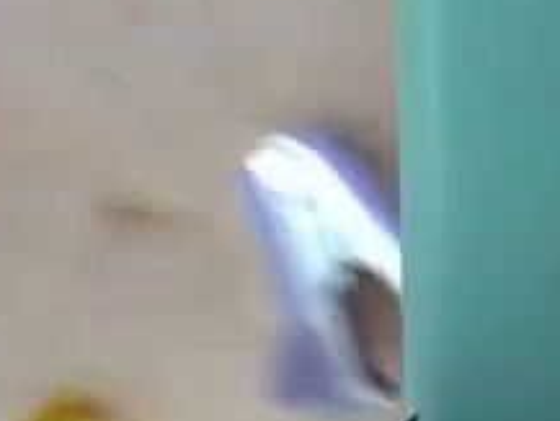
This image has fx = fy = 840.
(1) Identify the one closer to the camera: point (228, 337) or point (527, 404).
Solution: point (527, 404)
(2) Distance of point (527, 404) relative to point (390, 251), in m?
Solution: 0.113
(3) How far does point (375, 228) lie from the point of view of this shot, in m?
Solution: 0.167
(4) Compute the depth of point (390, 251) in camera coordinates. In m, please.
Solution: 0.167
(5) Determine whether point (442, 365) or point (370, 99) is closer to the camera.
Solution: point (442, 365)
